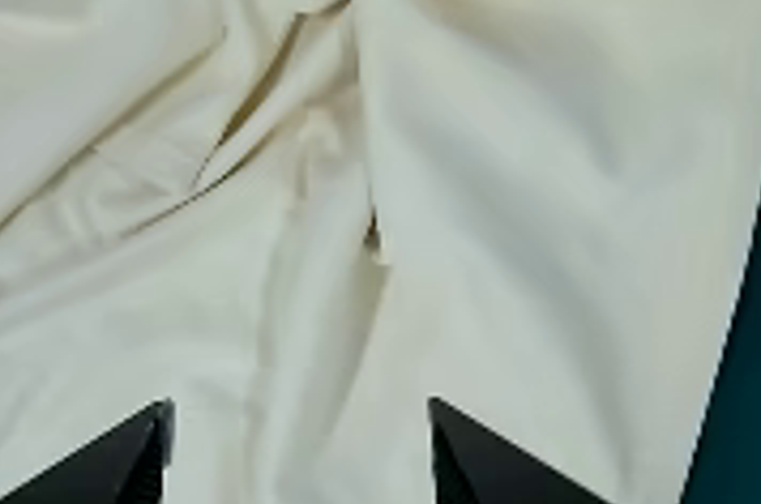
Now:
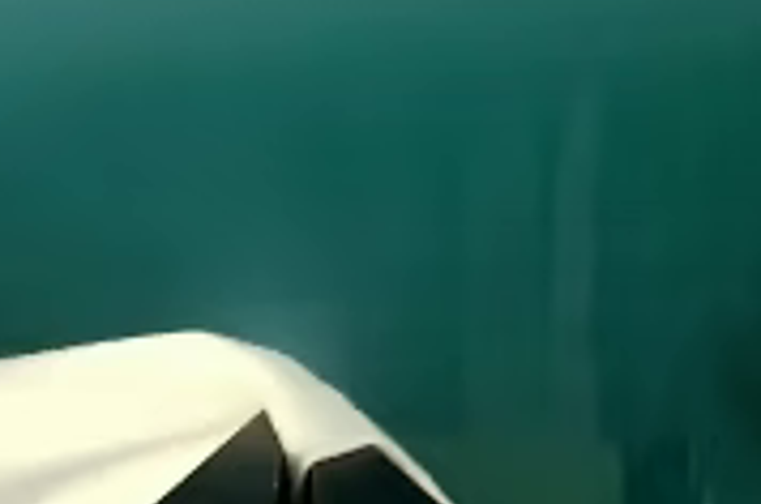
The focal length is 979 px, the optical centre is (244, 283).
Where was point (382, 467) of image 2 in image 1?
on the gripper
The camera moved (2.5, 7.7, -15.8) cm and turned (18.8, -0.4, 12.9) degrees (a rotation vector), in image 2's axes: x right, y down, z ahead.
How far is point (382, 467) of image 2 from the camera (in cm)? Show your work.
Same point in image 1: it moves with the camera, so can't triangulate
Estimated depth ≈ 13.8 cm
